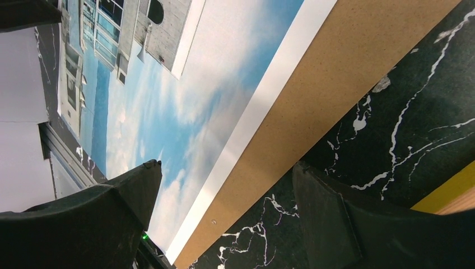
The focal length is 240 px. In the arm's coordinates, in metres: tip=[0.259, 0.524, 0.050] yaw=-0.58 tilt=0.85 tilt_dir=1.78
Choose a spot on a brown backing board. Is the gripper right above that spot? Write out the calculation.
Brown backing board: pixel (373, 29)
Going straight down, the gripper lands at: (249, 153)
Gap right in the image ≈ 0.067 m
Gap up in the image ≈ 0.075 m
Image right, in the arm's axes = (cos(yaw), sin(yaw)) = (cos(-0.58), sin(-0.58)) = (0.836, -0.548)
Image up, in the arm's axes = (-sin(yaw), cos(yaw)) = (0.548, 0.836)
Move = gap right * image right + gap up * image up = 0.067 * (0.836, -0.548) + 0.075 * (0.548, 0.836) = (0.097, 0.026) m
New position = tip + move = (0.259, 0.524) + (0.097, 0.026) = (0.356, 0.550) m
Length of the move = sqrt(0.097^2 + 0.026^2) = 0.100 m
Lined up (within 0.02 m)? 0.100 >= 0.02, so no
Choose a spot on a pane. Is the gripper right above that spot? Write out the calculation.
Pane: pixel (103, 39)
Going straight down, the gripper lands at: (249, 153)
Gap right in the image ≈ -0.174 m
Gap up in the image ≈ 0.081 m
Image right, in the arm's axes = (cos(yaw), sin(yaw)) = (cos(-0.58), sin(-0.58)) = (0.836, -0.548)
Image up, in the arm's axes = (-sin(yaw), cos(yaw)) = (0.548, 0.836)
Move = gap right * image right + gap up * image up = -0.174 * (0.836, -0.548) + 0.081 * (0.548, 0.836) = (-0.101, 0.163) m
New position = tip + move = (0.259, 0.524) + (-0.101, 0.163) = (0.158, 0.687) m
Length of the move = sqrt((-0.101)^2 + 0.163^2) = 0.192 m
Lined up (within 0.02 m)? 0.192 >= 0.02, so no
